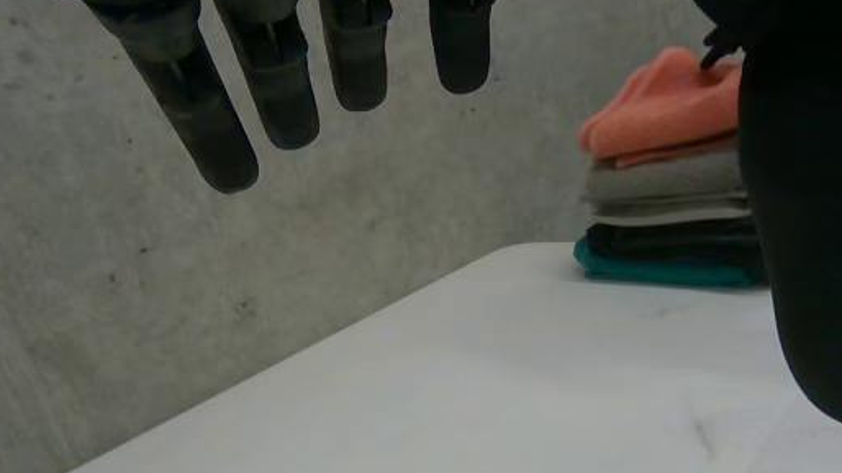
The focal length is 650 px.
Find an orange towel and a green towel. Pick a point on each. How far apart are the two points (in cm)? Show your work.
Orange towel: at (670, 107), depth ≈ 59.2 cm
Green towel: at (664, 272), depth ≈ 64.8 cm
Offset across the image ≈ 14.9 cm
Depth offset = 64.8 − 59.2 = 5.6 cm
Straight-line distance = √(offset across the image² + depth offset²) = √(14.9² + 5.6²) = 15.9 cm
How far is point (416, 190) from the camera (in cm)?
87.8
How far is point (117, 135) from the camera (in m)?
0.60
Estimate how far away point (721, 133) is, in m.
0.56
